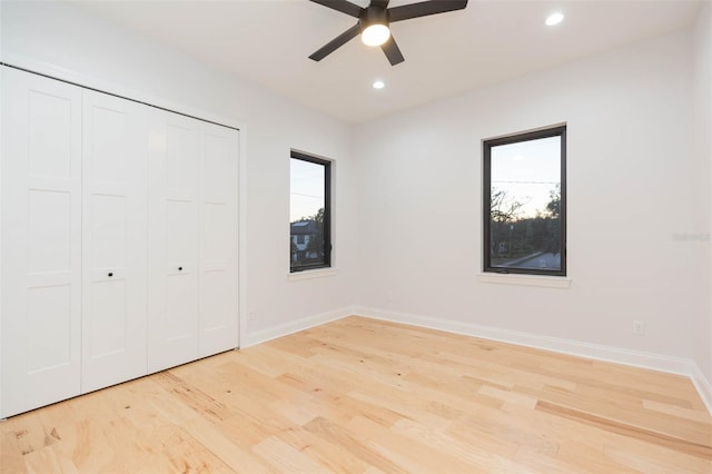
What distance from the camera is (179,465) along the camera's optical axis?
5.49 feet

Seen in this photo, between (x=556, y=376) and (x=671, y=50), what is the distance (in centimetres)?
286

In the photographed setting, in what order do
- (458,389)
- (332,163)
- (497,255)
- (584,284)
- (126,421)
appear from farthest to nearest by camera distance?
1. (332,163)
2. (497,255)
3. (584,284)
4. (458,389)
5. (126,421)

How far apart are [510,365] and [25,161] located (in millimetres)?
3962

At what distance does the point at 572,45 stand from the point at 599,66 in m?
0.39

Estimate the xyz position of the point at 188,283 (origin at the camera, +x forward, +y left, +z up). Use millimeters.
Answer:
(3035, 1530, -422)

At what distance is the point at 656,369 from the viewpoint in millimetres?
2789

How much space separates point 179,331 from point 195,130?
183cm

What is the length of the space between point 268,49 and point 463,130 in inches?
90.0

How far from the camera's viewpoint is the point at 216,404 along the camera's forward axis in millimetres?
2281

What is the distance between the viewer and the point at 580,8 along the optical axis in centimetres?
245

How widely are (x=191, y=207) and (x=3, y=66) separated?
1442mm

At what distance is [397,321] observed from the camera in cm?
444

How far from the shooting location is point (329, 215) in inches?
185

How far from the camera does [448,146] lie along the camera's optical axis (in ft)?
13.2

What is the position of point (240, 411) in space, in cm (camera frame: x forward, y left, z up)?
(219, 76, -115)

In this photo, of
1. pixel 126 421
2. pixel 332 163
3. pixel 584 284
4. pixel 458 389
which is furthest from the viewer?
pixel 332 163

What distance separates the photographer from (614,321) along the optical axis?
2998mm

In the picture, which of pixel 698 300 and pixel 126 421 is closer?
pixel 126 421

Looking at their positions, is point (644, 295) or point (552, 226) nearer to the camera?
point (644, 295)

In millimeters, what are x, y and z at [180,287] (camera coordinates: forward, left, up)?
(2980, 1572, -454)

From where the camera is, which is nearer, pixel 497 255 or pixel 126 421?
pixel 126 421

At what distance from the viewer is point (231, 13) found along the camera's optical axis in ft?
8.21
